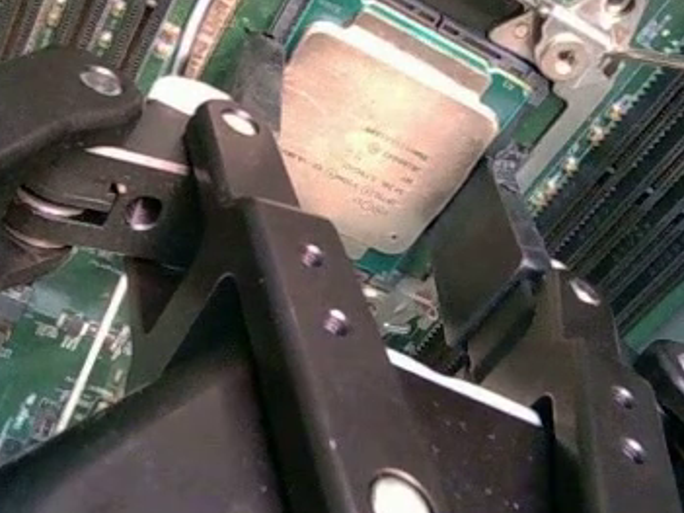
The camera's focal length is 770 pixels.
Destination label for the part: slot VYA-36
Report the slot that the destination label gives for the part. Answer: The label gives slot VYA-36.
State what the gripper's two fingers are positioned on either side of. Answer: The gripper's fingers are on either side of the CPU.
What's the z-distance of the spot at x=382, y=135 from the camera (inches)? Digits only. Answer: 5.7
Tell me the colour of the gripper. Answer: The gripper is black.
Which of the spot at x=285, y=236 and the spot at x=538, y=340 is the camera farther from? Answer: spot at x=538, y=340
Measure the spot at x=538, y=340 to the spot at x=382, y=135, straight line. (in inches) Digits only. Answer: 2.0
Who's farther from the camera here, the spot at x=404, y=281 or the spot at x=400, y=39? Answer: spot at x=404, y=281
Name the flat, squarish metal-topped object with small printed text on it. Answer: It is a computer processor (CPU).
